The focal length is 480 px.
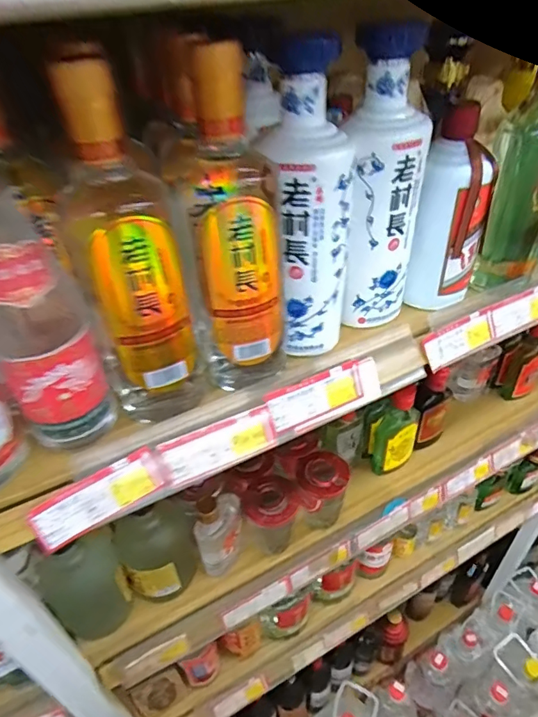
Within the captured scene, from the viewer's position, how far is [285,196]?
1.147 ft

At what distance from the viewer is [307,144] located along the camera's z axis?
337 millimetres

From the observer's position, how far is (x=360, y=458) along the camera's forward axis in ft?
2.341

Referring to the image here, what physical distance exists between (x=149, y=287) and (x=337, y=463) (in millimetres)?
386

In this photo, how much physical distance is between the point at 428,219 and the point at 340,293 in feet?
0.364

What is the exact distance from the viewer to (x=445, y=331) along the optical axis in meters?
0.471

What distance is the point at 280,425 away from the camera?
40.9 cm

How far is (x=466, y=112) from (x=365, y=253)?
0.477 feet

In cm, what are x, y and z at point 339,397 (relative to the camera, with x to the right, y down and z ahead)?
(6.4, 3.6, 43.3)

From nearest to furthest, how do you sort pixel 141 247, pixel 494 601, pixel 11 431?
1. pixel 141 247
2. pixel 11 431
3. pixel 494 601

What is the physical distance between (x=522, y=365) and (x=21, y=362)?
72.0cm

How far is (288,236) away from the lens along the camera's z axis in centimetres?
37.2

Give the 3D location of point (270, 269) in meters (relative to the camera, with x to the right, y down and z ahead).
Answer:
(0.001, -0.066, 0.353)

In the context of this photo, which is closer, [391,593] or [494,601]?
[391,593]

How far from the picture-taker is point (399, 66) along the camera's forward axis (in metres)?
0.348

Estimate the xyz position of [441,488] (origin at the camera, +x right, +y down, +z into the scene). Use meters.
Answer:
(0.247, 0.187, 0.684)

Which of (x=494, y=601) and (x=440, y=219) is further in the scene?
(x=494, y=601)

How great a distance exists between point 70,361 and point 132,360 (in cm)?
4.3

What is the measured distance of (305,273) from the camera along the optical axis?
0.390 m

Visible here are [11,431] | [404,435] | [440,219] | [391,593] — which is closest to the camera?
[11,431]

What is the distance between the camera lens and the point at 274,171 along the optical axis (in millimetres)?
334

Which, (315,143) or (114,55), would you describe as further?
(114,55)

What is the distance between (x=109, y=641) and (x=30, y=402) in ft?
1.198
